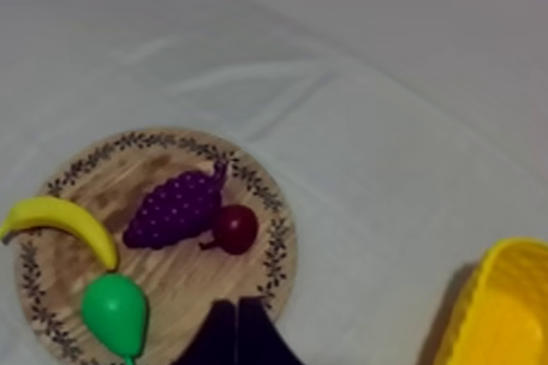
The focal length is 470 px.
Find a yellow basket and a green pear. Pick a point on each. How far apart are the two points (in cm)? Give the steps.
Yellow basket: pixel (523, 358), depth ~ 43.1 cm
Green pear: pixel (113, 300), depth ~ 39.6 cm
Offset across the image ~ 42.8 cm
Depth offset = 43.1 - 39.6 = 3.5 cm
Straight-line distance = sqrt(offset across the image**2 + depth offset**2) = sqrt(42.8**2 + 3.5**2) = 42.9 cm
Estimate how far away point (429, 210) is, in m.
0.52
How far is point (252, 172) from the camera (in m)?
0.52
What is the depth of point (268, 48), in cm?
62.9
